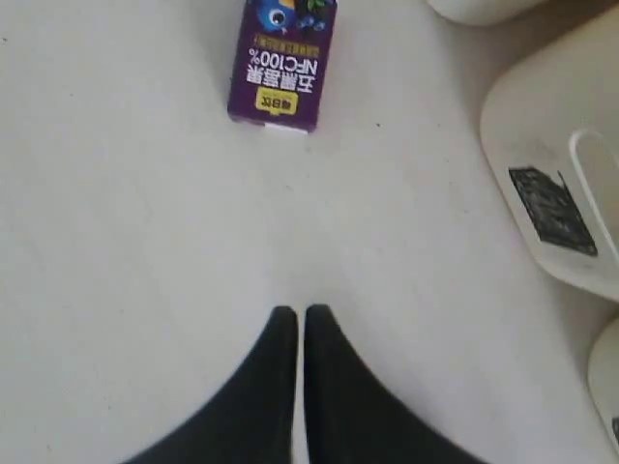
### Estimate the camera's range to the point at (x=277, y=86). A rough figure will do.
~26 cm

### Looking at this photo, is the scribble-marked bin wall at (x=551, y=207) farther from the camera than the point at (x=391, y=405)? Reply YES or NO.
YES

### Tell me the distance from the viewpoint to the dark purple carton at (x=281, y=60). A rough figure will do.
~26 cm

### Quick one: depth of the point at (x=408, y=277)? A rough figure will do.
~31 cm

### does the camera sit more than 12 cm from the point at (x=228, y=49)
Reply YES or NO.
YES

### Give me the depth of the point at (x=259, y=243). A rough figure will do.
~29 cm

